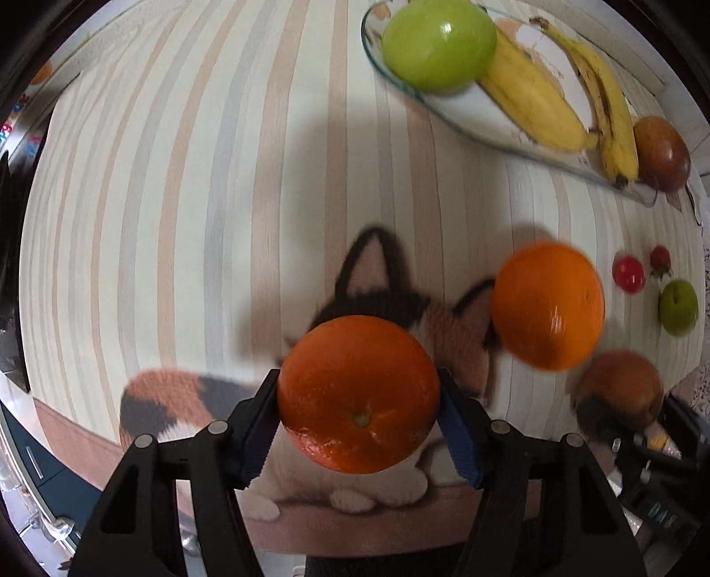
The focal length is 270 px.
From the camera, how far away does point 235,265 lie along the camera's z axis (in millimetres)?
129

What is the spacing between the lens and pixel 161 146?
4.85 inches

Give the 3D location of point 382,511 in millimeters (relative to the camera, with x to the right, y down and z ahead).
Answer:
(16, 134, 136)

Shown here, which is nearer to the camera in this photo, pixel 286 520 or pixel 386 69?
pixel 386 69

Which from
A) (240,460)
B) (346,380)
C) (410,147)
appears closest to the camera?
(240,460)

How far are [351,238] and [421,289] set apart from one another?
42mm

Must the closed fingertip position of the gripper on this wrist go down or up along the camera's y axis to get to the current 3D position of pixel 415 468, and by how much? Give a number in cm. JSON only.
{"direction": "down", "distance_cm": 6.3}

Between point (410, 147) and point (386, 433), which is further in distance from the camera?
point (410, 147)

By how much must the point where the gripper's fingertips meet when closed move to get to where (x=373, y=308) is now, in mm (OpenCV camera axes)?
(8, -31, 1)

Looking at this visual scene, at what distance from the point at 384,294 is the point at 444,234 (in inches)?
1.71

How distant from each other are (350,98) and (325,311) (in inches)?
4.82

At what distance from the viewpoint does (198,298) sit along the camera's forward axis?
5.09 inches

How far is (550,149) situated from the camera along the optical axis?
11.1cm

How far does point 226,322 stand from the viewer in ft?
0.43

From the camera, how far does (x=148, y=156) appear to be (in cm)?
12.3

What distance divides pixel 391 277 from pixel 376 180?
0.05 metres

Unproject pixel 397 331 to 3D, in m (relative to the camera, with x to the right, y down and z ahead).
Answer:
(0.014, 0.011, 0.096)

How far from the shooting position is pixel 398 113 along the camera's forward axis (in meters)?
0.13

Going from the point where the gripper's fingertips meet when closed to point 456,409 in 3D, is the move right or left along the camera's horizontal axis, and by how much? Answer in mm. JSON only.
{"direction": "right", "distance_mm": 33}

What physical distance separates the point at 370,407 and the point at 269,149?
13.4 cm

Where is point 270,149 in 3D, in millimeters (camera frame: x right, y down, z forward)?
(-47, -82, 126)

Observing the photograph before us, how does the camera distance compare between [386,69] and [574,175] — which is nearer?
[386,69]

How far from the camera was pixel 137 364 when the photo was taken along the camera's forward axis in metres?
0.13

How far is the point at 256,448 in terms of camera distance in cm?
7.2

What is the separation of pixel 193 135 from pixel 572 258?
217mm

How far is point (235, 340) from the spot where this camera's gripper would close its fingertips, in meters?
0.07

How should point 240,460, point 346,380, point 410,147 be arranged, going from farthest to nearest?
point 410,147 → point 346,380 → point 240,460
